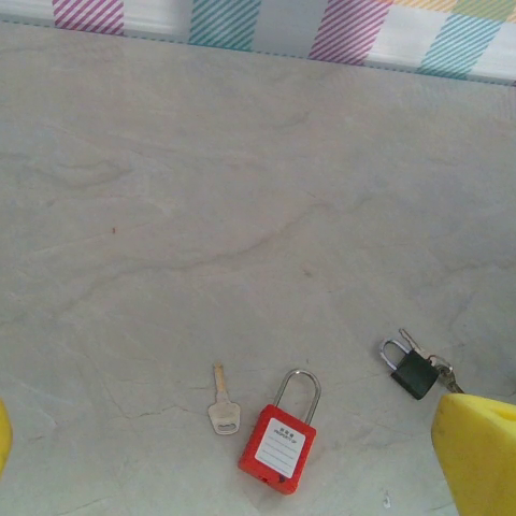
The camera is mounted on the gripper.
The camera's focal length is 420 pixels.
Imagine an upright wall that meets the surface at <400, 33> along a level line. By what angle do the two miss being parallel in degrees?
3 deg
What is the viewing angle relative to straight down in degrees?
36 deg
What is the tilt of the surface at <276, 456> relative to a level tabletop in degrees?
2 deg
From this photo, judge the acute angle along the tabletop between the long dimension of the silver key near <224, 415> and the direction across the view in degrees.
85 deg
